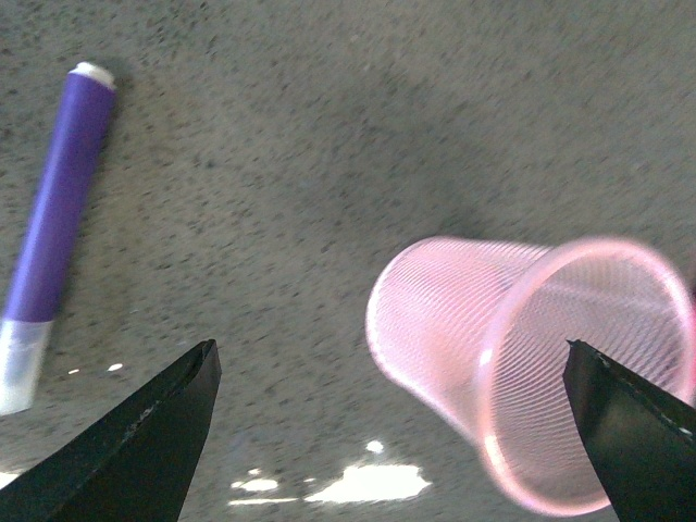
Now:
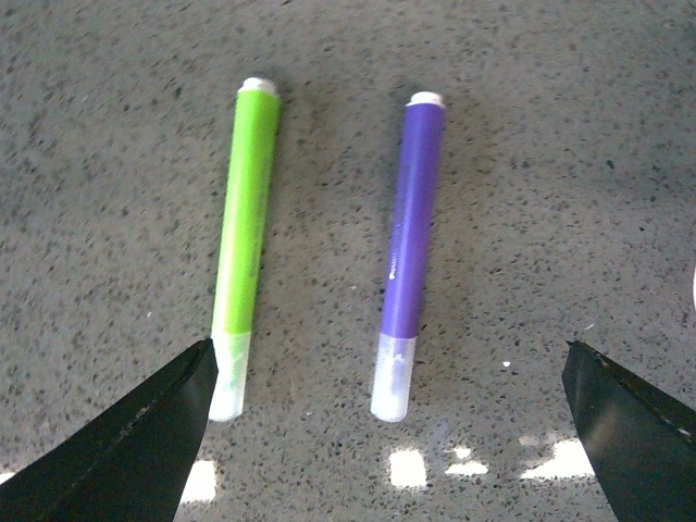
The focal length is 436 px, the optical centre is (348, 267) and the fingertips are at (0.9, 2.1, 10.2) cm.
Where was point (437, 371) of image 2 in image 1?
[82, 365]
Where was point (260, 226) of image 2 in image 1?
out of view
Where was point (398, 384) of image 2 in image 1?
[15, 373]
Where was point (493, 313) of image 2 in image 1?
[156, 310]
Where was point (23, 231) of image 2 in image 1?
out of view
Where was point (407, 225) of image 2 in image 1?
[44, 199]
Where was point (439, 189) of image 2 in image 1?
[106, 172]
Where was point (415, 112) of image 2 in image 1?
[71, 81]
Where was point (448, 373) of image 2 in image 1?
[95, 368]
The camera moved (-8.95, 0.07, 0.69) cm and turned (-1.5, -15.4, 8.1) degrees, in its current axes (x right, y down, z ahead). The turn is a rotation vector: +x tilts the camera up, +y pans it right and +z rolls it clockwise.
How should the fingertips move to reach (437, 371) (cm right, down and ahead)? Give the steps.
In image 1: (82, 365)
Lens distortion: small
Corrected for the turn = (82, 365) rotated by (1.5, 15.4, -8.1) degrees = (237, 368)
Shift in x = 237 - 437 = -200 px
Pixels from centre = 237 - 348 = -111 px
Depth = (focal length × move right - pixels from centre × move ahead) / shift = (436 × (-8.95) - (-111) × 0.69) / (-200) = (-3902.2 - (-76.59)) / (-200) = -3825.61 / (-200) = 19.1 cm
Right of the camera = (x - centre x) × depth / focal length = (437 - 348) × 19.1 / 436 = 3.9 cm
Down from the camera = (y - centre y) × depth / focal length = (371 - 267) × 19.1 / 436 = 4.6 cm
From the fingertips = (right, down, depth) - fingertips = (3.9, 4.6, 19.1) - (0.9, 2.1, 10.2) = (3.0, 2.5, 8.9) cm
Between the fingers? no
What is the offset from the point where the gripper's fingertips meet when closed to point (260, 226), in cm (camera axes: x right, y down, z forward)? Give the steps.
In image 1: out of view, so can't triangulate
Depth by eye ≈ 16.8 cm
Right of the camera = (x - centre x) × depth / focal length = (260 - 348) × 16.8 / 436 = -3.4 cm
Down from the camera = (y - centre y) × depth / focal length = (226 - 267) × 16.8 / 436 = -1.6 cm
From the fingertips = (right, down, depth) - fingertips = (-3.4, -1.6, 16.8) - (0.9, 2.1, 10.2) = (-4.3, -3.7, 6.6) cm
Between the fingers? no
